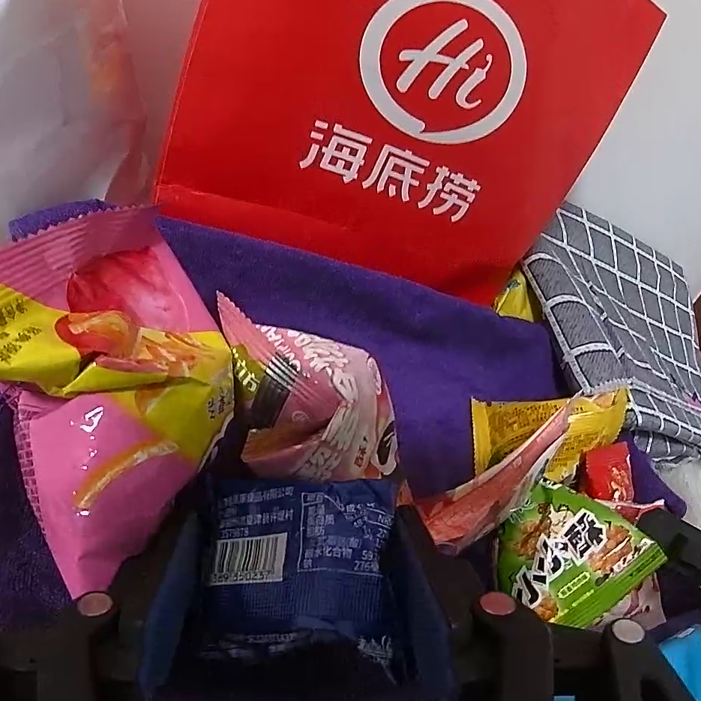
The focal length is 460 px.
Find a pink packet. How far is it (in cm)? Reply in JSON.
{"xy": [317, 406], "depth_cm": 11.8}
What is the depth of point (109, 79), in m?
0.170
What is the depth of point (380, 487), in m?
0.113
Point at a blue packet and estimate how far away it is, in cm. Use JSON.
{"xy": [292, 572], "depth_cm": 9.9}
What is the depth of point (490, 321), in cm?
26.4
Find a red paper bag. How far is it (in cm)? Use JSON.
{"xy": [413, 61], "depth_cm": 16.3}
